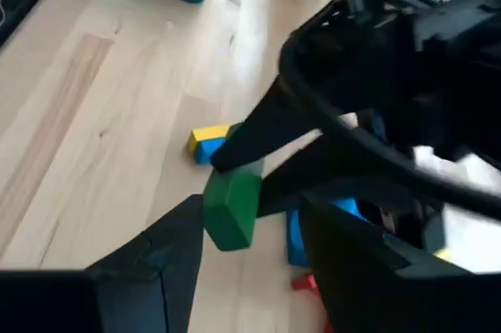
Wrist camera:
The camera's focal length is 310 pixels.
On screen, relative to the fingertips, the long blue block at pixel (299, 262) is lower.
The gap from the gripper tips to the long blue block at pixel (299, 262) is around 210 millimeters.
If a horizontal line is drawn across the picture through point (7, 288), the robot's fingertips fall above it.
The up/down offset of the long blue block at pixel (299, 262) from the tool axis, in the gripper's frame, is 137 millimeters down.
